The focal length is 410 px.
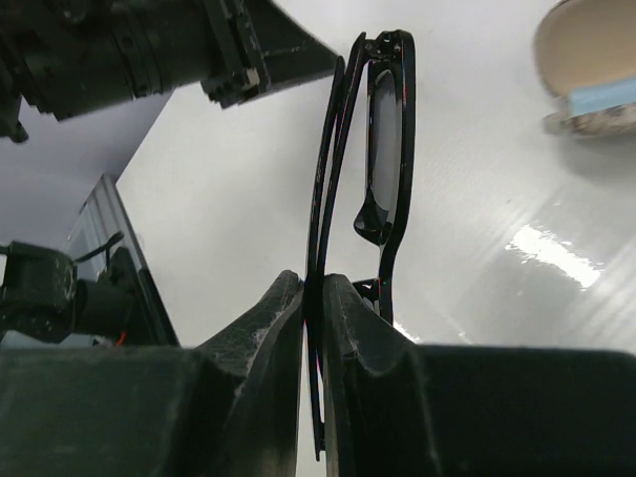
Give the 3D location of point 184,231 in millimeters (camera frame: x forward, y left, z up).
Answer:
(485, 157, 8)

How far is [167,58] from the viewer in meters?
0.25

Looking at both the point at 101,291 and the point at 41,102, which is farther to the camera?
the point at 101,291

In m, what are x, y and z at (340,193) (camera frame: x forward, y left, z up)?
(0.351, -0.019, 0.038)

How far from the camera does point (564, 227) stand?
0.777 ft

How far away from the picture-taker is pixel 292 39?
0.962ft

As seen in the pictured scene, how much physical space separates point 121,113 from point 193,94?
154 millimetres

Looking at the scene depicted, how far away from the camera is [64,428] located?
29mm

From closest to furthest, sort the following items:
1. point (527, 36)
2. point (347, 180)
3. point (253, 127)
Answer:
point (527, 36) < point (347, 180) < point (253, 127)

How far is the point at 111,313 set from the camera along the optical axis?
468mm

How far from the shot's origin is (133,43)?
0.24 meters

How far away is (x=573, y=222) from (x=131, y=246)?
1.642 ft

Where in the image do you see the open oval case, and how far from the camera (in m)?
(591, 41), 0.223 m

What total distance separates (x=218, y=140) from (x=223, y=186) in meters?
0.07

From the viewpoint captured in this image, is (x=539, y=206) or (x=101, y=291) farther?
(x=101, y=291)

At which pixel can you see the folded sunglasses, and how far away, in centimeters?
(385, 141), 13.0 centimeters

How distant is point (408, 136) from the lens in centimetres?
11.9

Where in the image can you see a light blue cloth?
(622, 88)

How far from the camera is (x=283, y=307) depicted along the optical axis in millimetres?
107

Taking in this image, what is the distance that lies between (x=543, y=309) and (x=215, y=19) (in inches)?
10.18
